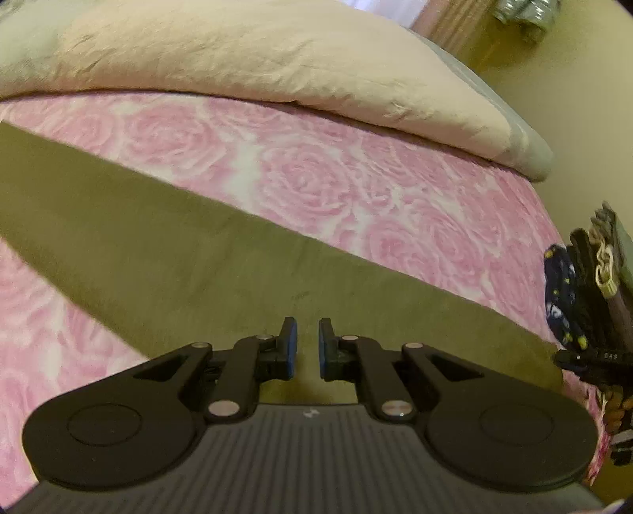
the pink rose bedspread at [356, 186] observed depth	34.1 cm
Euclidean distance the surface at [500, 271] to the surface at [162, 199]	43.8 cm
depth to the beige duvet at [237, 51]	31.1 cm
